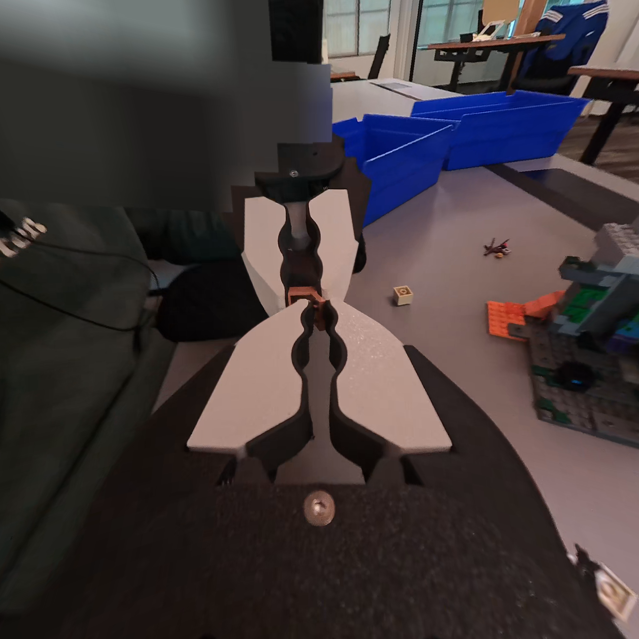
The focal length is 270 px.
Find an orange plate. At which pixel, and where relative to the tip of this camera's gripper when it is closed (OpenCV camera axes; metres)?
(505, 316), offset (0.189, 0.006, 0.130)

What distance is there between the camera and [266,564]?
0.043m

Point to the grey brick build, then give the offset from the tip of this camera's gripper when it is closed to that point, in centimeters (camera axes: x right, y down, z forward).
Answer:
(587, 328), offset (24.4, 1.7, 10.0)

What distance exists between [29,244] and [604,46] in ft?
20.351

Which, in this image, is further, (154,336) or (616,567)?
(154,336)

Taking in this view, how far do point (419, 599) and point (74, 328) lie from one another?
0.255m

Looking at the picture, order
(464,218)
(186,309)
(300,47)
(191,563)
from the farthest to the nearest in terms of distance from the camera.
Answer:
(464,218), (186,309), (300,47), (191,563)

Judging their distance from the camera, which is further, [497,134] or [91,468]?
[497,134]

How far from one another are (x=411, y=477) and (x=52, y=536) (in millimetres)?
211

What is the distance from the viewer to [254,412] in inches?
2.82

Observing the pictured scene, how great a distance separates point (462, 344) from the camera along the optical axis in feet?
0.841

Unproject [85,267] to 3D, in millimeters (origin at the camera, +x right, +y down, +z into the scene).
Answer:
(-188, -42, 215)

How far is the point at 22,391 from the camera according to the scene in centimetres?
16.1

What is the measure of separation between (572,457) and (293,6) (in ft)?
1.007

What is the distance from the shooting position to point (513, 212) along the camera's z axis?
442mm

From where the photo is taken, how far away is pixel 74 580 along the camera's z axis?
0.144 ft

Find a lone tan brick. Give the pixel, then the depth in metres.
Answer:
(403, 295), 0.290 metres

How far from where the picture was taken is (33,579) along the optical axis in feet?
0.453

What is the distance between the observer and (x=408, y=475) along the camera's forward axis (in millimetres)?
60

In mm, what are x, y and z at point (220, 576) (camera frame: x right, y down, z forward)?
(-15, 40, 41)
